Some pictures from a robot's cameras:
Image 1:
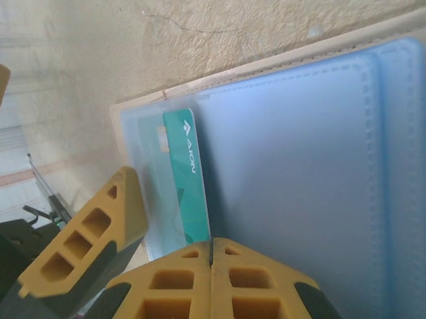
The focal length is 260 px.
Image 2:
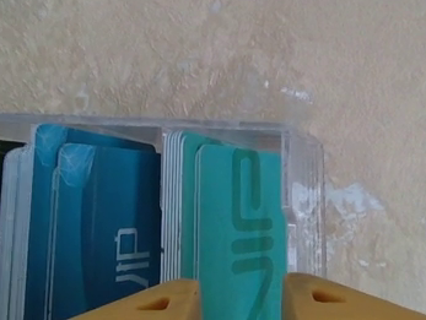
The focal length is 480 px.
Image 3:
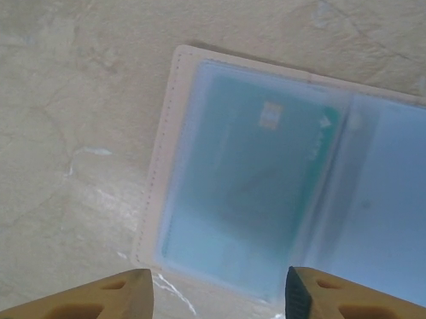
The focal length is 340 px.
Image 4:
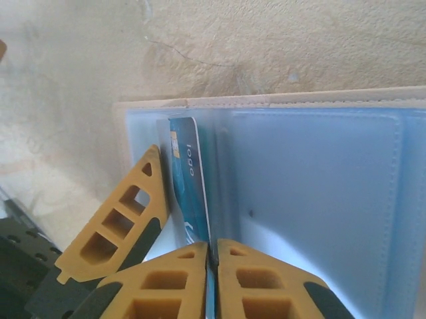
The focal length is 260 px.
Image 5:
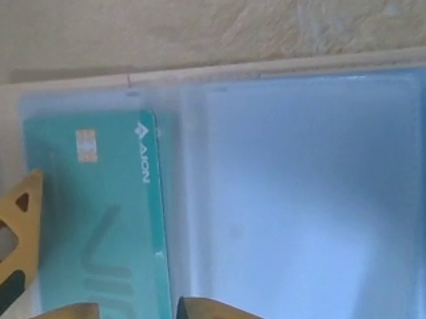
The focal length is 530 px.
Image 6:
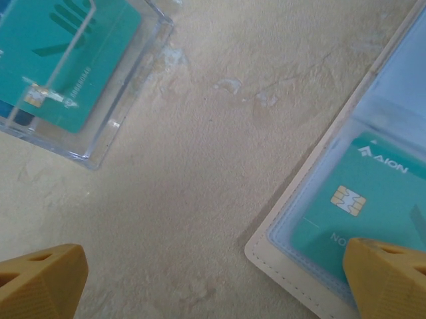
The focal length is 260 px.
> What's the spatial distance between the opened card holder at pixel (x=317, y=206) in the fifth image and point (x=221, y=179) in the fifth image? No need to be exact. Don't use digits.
One inch.
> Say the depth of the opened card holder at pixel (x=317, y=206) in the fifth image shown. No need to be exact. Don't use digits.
Six inches.
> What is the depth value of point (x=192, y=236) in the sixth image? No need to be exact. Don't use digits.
Five inches.
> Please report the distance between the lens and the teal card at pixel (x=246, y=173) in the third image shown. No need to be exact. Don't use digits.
Six inches.
